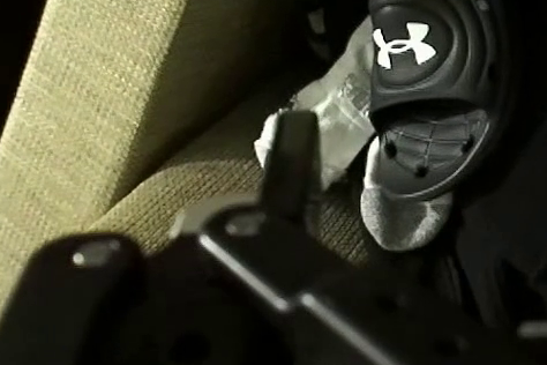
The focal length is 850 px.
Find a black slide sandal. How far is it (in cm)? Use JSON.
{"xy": [441, 17], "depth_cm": 56.0}
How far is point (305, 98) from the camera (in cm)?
64.2
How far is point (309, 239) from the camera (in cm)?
11.3
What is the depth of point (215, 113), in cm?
74.7
